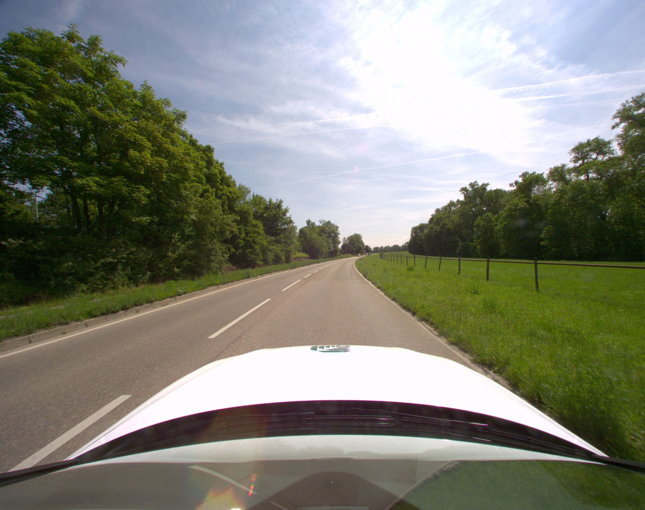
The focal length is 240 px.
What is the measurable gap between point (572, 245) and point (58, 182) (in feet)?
273

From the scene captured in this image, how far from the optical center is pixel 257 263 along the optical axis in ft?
95.0

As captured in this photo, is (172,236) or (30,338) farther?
(172,236)

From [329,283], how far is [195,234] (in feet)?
33.8

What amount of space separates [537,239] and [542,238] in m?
5.68

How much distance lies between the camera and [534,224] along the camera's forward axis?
240 feet

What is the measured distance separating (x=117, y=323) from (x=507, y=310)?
372 inches

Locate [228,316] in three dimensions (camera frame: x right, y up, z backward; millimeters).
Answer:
(-2493, -1561, -6086)

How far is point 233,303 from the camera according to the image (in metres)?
7.68

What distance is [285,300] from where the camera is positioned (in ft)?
26.0

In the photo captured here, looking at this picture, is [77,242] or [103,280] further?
[103,280]

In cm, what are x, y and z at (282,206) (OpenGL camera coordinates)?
(-812, 840, -4371)

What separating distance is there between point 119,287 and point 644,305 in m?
17.6

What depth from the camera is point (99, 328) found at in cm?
541

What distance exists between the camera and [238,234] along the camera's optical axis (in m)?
25.1

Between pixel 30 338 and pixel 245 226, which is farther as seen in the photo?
pixel 245 226

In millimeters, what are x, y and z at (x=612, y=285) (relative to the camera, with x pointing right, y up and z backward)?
(11474, -1242, -9691)

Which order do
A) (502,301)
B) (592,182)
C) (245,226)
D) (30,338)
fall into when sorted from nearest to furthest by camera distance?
(30,338) < (502,301) < (245,226) < (592,182)

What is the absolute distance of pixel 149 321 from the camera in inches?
230

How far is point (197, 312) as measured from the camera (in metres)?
6.69

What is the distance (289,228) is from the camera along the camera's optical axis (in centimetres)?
4108

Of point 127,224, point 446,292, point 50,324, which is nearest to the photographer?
point 50,324

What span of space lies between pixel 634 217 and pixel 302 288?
232ft
